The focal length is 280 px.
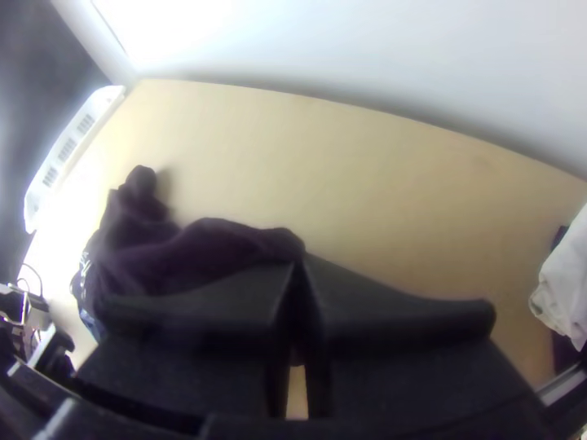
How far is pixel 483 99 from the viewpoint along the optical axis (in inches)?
13.56

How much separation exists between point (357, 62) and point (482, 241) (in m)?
0.360

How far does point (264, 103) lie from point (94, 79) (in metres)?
1.527

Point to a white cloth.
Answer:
(581, 261)

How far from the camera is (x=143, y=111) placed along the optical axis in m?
0.595

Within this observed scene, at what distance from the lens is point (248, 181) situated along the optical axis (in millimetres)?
409

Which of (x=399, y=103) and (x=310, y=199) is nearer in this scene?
(x=310, y=199)

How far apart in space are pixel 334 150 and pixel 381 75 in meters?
0.182

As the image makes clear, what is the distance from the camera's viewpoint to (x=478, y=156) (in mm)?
322

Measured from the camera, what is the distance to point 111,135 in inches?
23.68

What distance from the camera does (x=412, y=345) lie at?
4.3 centimetres

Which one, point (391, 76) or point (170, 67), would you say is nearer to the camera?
point (391, 76)

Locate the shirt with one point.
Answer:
[186, 257]

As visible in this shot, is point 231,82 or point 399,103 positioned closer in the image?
point 399,103

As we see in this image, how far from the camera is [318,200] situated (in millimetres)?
365

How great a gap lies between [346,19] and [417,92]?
17.6cm

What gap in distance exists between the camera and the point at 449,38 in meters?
0.292

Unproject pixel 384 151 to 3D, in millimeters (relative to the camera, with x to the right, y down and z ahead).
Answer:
(127, -93, 367)

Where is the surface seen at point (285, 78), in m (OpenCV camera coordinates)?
(-0.019, -0.315, 0.571)
